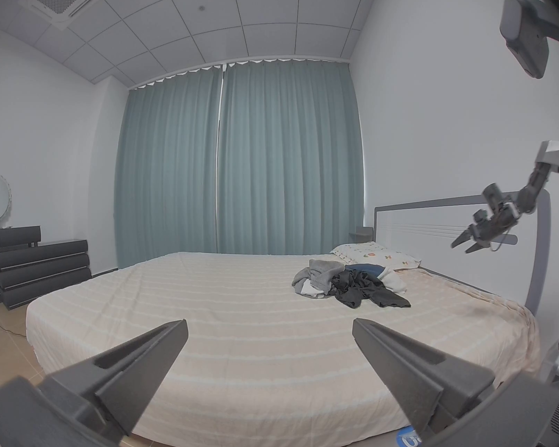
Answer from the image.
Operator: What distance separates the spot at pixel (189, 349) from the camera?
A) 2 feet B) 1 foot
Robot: B
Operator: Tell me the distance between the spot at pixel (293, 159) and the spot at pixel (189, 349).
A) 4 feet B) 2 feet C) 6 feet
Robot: C
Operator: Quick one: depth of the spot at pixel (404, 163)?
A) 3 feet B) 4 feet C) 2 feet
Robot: B
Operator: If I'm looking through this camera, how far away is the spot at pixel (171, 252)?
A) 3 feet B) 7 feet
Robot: B
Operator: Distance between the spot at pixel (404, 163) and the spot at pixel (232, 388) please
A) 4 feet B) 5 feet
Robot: B
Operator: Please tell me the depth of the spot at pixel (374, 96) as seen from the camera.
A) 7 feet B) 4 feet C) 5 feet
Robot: C
